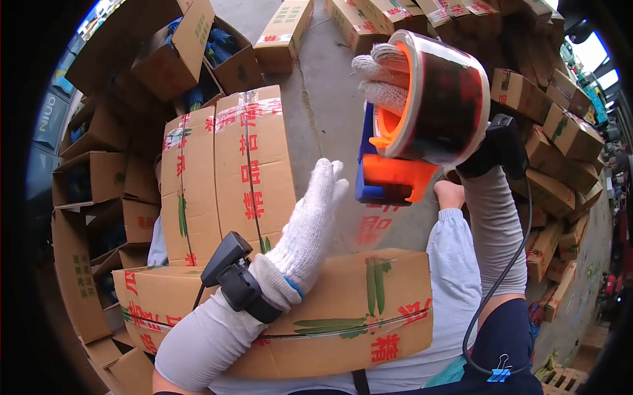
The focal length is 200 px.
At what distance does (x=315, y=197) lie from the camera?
0.597 feet

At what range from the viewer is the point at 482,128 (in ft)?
0.28

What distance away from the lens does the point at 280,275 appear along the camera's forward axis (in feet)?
0.52

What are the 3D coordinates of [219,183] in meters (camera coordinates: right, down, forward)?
(-0.223, -0.035, 0.345)

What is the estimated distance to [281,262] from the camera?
0.559 feet

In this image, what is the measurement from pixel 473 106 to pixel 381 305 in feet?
0.75

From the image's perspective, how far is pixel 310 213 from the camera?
0.17 metres

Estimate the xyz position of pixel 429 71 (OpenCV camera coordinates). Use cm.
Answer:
(4.5, -6.1, 7.3)

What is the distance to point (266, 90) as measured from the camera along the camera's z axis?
38.0 cm

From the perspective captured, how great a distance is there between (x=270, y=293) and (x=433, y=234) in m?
0.56

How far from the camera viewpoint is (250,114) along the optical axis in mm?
370

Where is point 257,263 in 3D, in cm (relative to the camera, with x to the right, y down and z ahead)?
(-6.9, 5.6, 16.8)

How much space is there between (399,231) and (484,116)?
58.9 cm

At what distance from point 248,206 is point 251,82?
0.52 meters

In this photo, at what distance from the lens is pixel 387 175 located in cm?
17.8

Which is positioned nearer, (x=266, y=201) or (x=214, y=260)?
(x=214, y=260)

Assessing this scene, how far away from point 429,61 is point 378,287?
231 mm

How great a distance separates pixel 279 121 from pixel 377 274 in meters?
0.34

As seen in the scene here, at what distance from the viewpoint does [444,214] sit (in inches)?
22.83
